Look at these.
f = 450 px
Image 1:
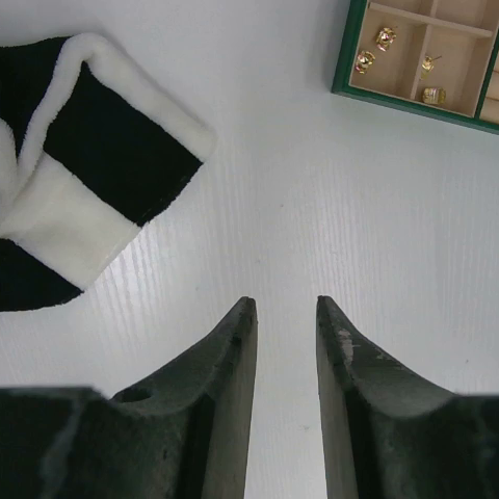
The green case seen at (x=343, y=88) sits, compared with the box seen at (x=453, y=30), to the left in the photo.
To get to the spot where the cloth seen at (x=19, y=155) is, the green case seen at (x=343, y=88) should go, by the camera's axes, 17.3 centimetres left, 4.3 centimetres down and 2.4 centimetres back.
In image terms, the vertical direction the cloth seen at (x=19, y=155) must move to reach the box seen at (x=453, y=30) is up.
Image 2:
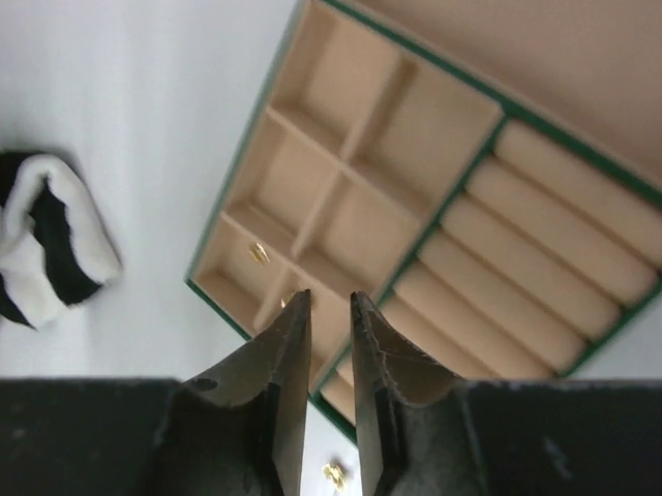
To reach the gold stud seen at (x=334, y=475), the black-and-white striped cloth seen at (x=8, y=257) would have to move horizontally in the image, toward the right.
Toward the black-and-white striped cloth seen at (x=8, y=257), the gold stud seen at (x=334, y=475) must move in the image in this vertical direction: up.
